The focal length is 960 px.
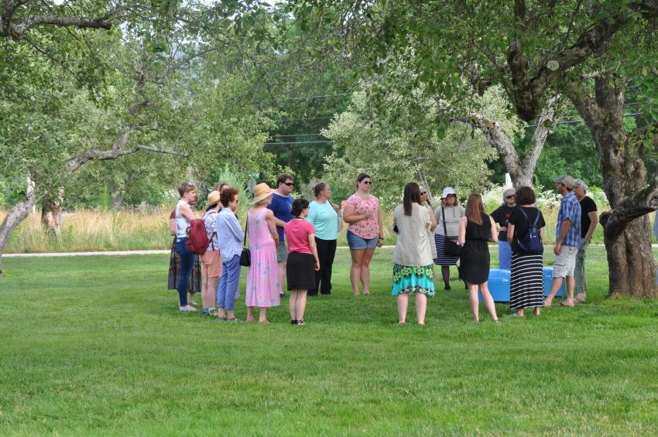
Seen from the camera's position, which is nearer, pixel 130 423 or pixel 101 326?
pixel 130 423

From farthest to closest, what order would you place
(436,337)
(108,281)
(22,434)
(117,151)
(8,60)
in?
(117,151)
(108,281)
(8,60)
(436,337)
(22,434)

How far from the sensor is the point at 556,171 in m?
59.9

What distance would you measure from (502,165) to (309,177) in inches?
588

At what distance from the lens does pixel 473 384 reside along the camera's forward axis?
7.33 metres

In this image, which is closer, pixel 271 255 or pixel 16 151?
pixel 271 255

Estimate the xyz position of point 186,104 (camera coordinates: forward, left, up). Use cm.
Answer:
(2825, 419, 335)

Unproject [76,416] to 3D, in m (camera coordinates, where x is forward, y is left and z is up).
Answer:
(6.54, 1.72, -1.35)

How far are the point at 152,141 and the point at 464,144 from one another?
17.0 m

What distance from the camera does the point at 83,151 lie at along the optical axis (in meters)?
26.3

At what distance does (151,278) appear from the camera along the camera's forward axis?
811 inches

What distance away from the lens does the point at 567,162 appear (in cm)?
6066

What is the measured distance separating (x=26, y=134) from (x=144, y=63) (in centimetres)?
894

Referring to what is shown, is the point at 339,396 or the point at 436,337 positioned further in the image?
the point at 436,337

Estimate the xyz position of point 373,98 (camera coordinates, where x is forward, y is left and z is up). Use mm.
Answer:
(14586, -677, 1825)

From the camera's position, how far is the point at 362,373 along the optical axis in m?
8.02

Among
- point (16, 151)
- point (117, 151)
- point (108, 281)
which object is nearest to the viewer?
point (16, 151)

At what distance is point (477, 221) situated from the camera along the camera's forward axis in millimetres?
12086

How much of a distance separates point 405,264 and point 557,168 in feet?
164

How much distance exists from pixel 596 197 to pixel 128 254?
2070 centimetres

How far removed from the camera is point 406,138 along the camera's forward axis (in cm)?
1922

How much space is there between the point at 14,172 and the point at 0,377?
9.32 m

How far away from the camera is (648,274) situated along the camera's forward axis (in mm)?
14016
